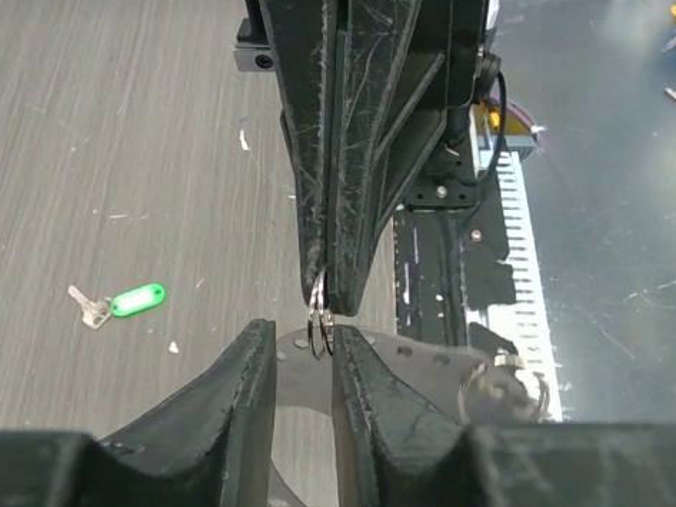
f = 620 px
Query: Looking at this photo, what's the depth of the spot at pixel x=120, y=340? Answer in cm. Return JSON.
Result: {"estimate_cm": 52.8}
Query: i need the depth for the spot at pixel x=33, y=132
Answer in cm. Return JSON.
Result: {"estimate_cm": 64.9}
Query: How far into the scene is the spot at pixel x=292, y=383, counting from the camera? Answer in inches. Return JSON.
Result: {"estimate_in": 20.0}
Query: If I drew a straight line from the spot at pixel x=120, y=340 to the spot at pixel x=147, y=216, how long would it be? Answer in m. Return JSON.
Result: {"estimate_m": 0.130}
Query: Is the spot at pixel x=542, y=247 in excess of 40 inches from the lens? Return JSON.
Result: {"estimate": false}
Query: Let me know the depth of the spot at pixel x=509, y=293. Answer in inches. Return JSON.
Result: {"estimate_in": 21.7}
